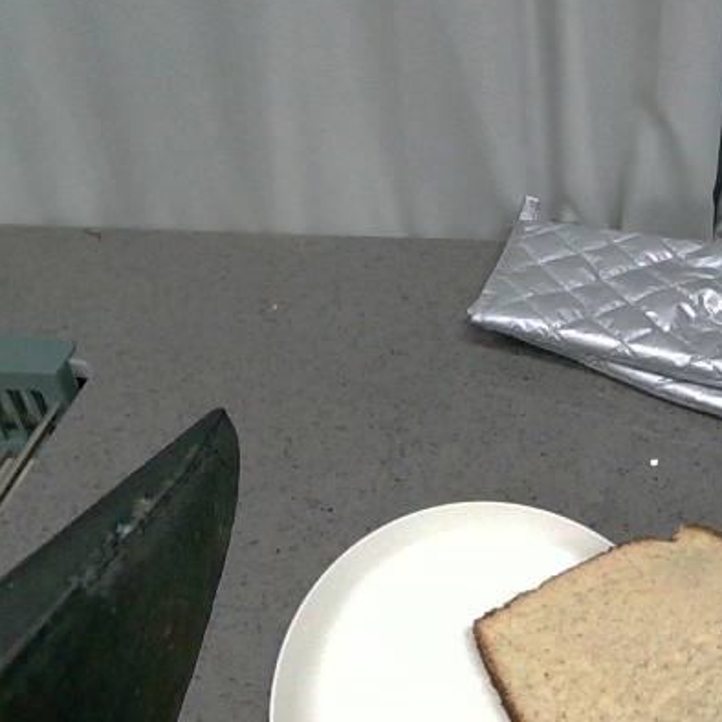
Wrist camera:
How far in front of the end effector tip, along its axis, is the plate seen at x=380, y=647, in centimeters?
13.4
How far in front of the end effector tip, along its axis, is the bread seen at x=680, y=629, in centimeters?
12.6
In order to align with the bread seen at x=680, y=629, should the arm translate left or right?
right
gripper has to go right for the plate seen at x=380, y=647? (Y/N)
N.
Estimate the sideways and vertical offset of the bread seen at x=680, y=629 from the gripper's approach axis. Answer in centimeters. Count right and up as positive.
(8.5, -22.4)
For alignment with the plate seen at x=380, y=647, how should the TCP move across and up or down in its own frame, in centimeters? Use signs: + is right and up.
(-5.1, -24.9)
